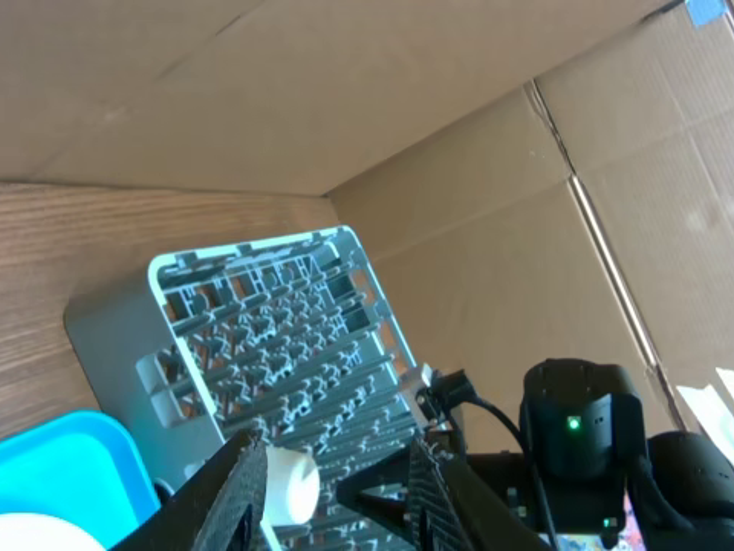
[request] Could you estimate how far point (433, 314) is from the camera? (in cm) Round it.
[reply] 106 cm
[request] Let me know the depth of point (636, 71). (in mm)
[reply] 884 mm
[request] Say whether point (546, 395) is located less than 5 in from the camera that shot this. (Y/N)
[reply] N
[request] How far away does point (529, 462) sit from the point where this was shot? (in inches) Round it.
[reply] 14 in
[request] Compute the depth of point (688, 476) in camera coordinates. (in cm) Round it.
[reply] 34 cm
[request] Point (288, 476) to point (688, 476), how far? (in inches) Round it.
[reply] 11 in
